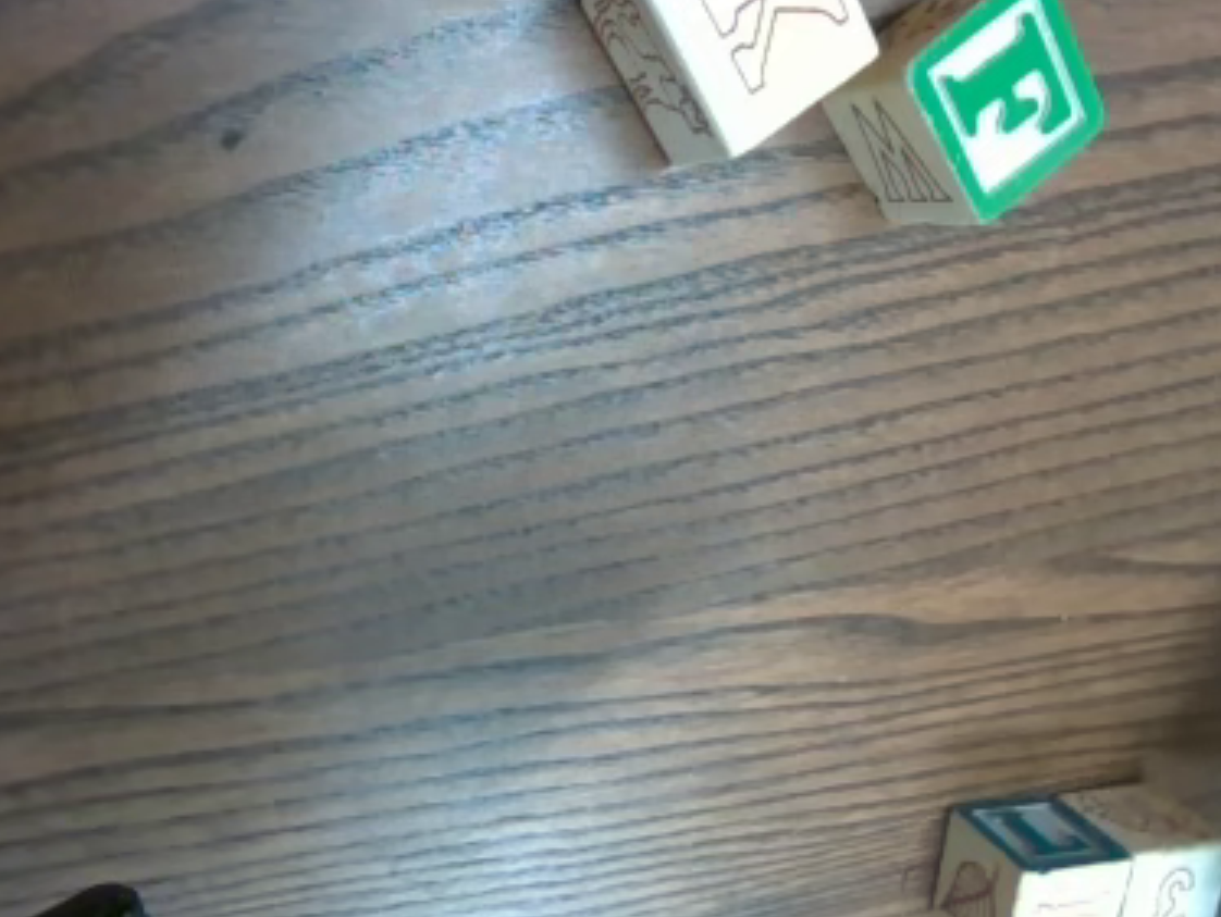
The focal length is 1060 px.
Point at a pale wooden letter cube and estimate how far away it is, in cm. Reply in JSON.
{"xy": [1030, 895], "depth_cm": 22.8}
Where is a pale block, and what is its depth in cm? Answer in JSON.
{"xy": [1173, 843], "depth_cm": 24.3}
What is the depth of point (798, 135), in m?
0.191
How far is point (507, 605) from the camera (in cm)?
19.8
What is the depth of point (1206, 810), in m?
0.287
